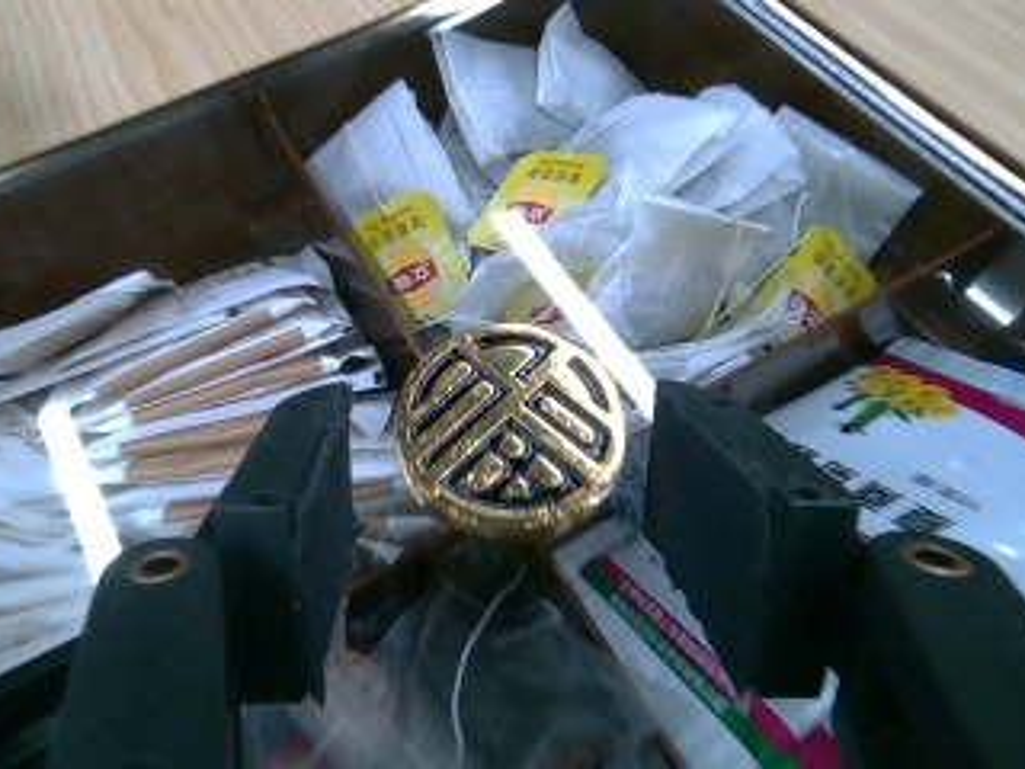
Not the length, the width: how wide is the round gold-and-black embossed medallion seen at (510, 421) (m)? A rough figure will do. That'd be about 0.03 m.
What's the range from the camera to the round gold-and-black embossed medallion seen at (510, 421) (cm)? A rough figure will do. Roughly 9 cm.
